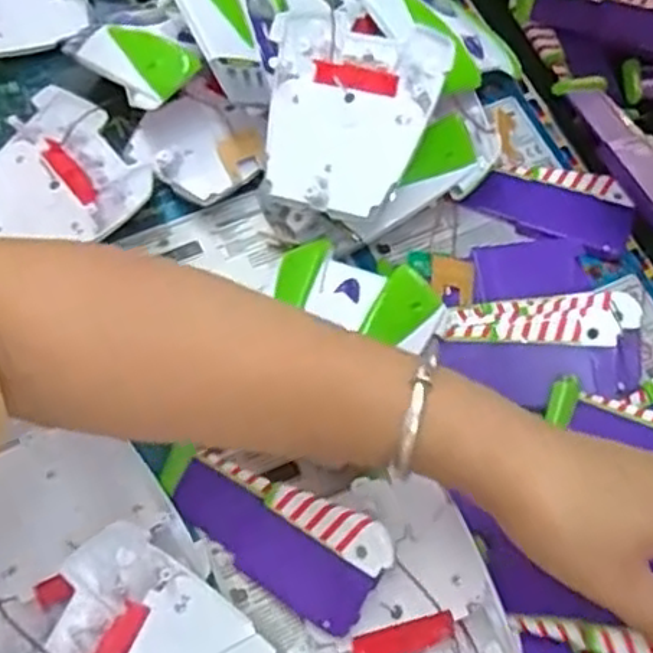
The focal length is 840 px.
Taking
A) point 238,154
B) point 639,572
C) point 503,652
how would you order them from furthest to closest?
point 238,154
point 503,652
point 639,572

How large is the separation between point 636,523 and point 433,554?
0.364 ft

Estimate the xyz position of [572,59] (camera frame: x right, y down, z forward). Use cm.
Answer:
(16.2, -17.6, 53.8)

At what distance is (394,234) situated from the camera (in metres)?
0.48

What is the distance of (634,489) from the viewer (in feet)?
1.01

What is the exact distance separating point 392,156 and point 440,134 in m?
0.04

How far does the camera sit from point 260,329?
0.32 meters

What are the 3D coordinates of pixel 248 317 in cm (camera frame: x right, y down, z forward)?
(-2.9, -0.4, 31.9)

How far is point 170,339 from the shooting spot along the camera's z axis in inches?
12.20

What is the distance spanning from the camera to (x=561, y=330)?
1.411 feet

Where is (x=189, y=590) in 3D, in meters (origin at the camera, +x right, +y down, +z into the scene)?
(-0.061, 0.118, 0.385)

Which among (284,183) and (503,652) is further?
(284,183)

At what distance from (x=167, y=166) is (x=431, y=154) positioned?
0.15 metres

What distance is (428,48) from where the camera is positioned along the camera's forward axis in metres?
0.44

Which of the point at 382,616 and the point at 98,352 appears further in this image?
the point at 382,616

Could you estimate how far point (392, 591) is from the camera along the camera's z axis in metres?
0.39

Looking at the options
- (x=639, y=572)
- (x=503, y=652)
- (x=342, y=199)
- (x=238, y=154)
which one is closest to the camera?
(x=639, y=572)

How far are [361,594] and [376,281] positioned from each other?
15.4 cm

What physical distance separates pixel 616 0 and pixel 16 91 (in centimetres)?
39.8

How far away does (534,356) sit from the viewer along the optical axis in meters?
0.43

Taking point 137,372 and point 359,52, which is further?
point 359,52

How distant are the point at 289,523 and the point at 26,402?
136mm

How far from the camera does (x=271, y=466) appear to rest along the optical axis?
43.6 centimetres
